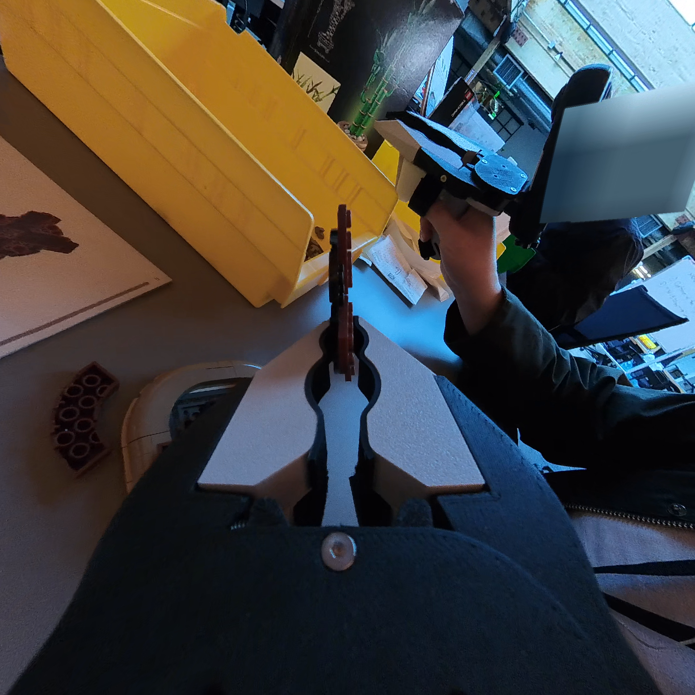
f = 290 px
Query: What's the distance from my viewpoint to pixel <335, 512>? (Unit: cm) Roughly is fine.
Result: About 19 cm from the camera.
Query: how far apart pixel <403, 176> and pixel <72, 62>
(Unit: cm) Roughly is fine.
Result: Straight line: 26 cm.
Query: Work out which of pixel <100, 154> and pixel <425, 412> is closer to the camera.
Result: Pixel <425, 412> is closest.
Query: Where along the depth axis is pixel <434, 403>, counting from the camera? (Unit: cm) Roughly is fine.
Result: Looks like 8 cm.
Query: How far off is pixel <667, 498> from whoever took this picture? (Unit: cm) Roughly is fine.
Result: 27 cm, roughly.
